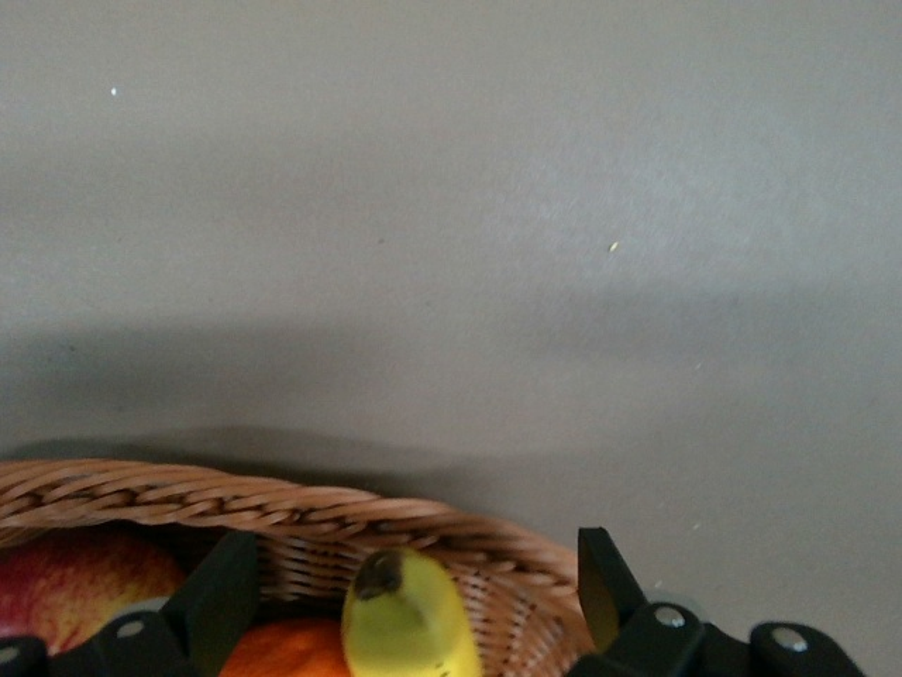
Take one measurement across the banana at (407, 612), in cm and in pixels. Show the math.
Real size ≈ 3.4 cm
Opposite edges: (343, 612), (465, 612)
Size in pixels = 465 - 343 = 122 px
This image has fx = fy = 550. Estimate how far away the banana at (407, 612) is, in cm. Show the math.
Depth = focal length * real size / size in pixels = 550 * 3.4 / 122 = 15.3 cm
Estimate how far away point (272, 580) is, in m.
0.22
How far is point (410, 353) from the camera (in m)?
0.23
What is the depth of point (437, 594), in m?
0.15
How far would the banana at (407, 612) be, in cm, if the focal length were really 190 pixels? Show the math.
Depth = focal length * real size / size in pixels = 190 * 3.4 / 122 = 5.3 cm
